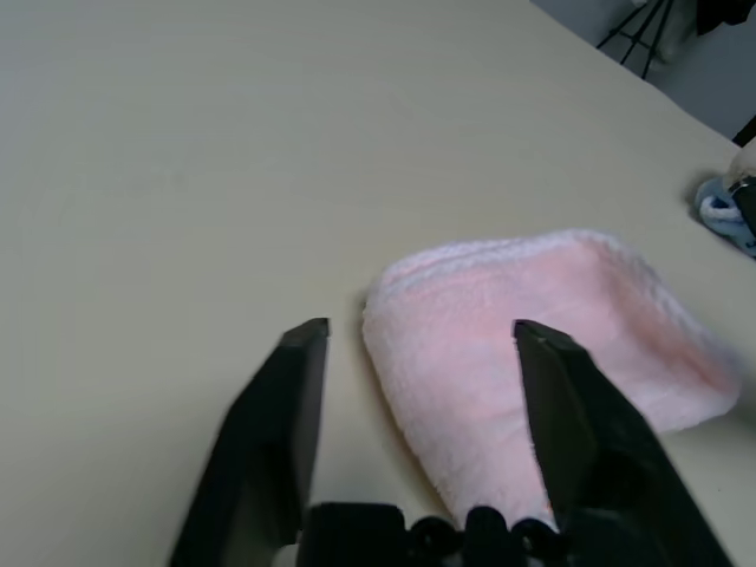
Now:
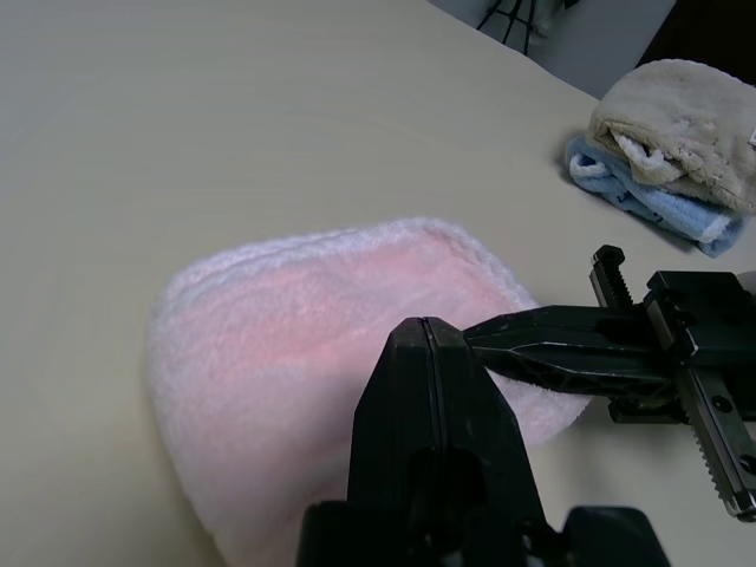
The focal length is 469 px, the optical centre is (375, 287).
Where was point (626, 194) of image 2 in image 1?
[754, 240]
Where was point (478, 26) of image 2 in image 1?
[598, 45]
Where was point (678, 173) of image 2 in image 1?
out of view
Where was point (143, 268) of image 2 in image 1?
[348, 252]
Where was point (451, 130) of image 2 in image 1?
[588, 161]
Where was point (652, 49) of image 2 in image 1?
out of view
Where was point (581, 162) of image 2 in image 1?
[714, 204]
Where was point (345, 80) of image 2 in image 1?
[493, 106]
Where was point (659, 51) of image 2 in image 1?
out of view
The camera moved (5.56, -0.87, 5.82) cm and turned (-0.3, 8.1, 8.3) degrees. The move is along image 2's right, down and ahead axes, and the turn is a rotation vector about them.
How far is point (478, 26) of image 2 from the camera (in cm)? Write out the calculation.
Match in image 1: (598, 45)
Lens distortion: small
Without the rotation = (598, 45) rotated by (0.3, -8.1, -8.3) degrees = (487, 30)
Disparity in x = 487 - 478 = 9 px, too small to triangulate
Depth by eye ≈ 204.9 cm
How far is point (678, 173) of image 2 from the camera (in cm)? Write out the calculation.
Match in image 1: out of view, so can't triangulate
Depth by eye ≈ 36.7 cm
